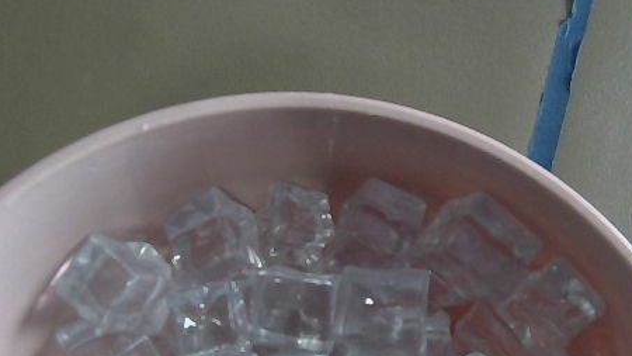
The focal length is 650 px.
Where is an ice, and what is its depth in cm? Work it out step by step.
Location: (114, 280)
Edge pixels: (106, 332), (115, 239)
Size in the image = sqrt((115 - 106)^2 + (332 - 239)^2) = 93 px
Real size ≈ 2.6 cm
Depth = focal length * real size / size in the image = 650 * 2.6 / 93 = 18.2 cm
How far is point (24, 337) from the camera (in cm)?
18.2
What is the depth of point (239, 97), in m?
0.141
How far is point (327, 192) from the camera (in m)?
0.192
